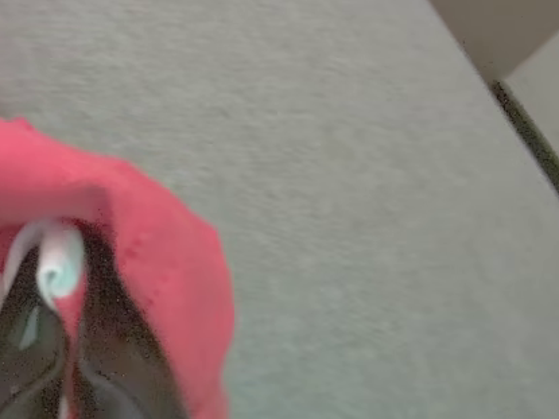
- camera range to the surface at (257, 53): 23.0 cm
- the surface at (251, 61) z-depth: 22.7 cm
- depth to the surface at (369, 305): 20.4 cm
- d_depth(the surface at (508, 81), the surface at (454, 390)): 69.2 cm
